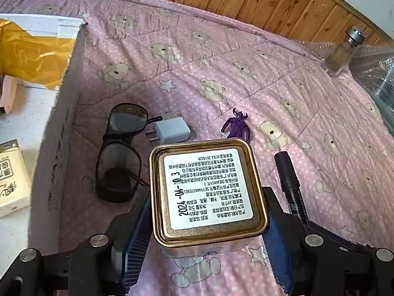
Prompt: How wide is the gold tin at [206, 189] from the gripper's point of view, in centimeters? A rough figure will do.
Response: 5cm

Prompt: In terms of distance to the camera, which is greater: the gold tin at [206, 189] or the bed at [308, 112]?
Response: the bed

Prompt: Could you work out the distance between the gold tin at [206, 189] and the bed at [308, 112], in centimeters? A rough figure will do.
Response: 49cm

